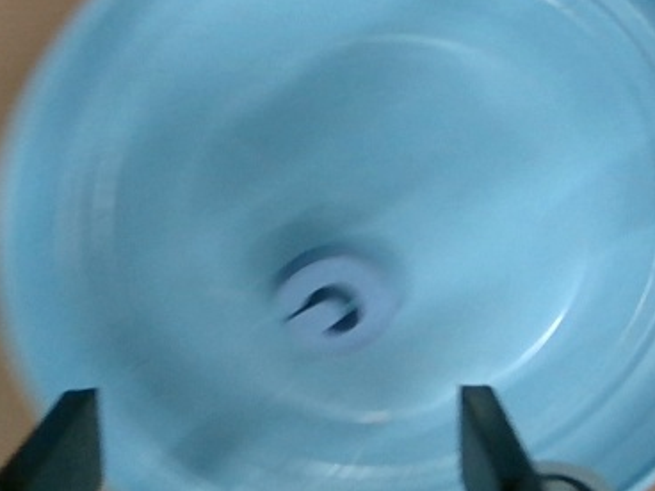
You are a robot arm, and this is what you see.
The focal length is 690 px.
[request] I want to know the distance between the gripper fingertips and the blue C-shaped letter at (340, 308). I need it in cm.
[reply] About 3.4 centimetres.
